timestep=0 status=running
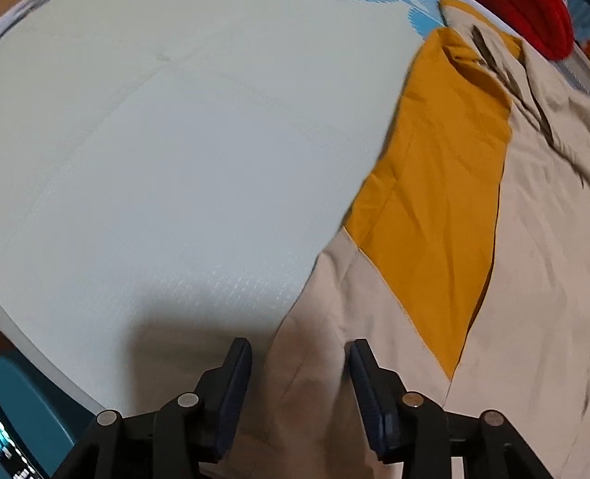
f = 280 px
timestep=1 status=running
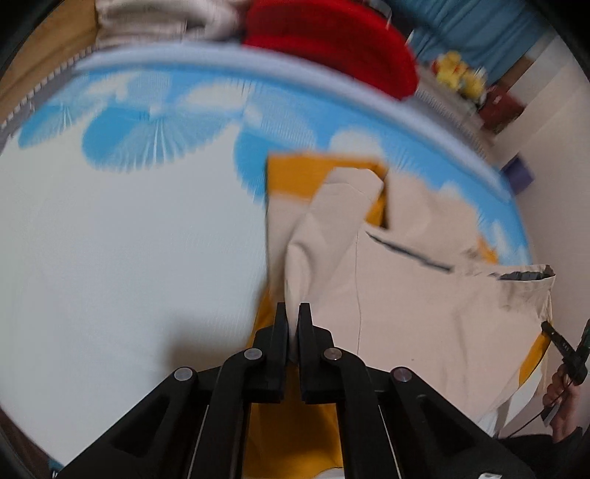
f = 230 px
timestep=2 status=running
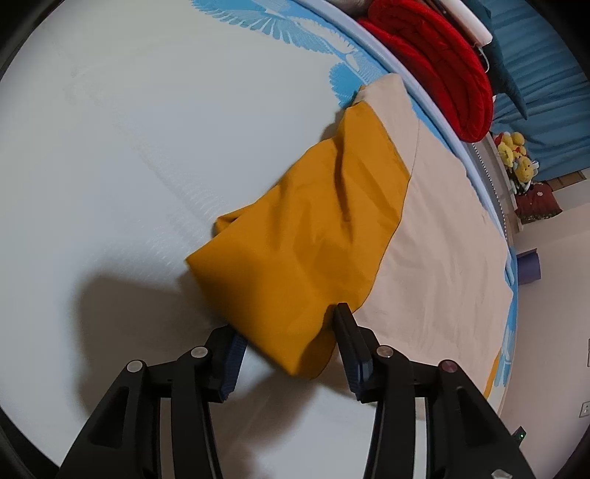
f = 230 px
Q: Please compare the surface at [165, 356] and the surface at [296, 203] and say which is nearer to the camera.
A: The surface at [165, 356].
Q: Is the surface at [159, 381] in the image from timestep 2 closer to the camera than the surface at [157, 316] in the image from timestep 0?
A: Yes.
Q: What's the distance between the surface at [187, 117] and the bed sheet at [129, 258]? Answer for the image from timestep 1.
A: 23.7 cm.
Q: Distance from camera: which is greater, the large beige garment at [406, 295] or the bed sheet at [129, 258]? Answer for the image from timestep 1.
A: The large beige garment.
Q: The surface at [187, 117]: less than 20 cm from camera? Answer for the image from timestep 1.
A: No.
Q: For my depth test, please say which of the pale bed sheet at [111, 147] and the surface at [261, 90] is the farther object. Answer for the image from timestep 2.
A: The surface at [261, 90].
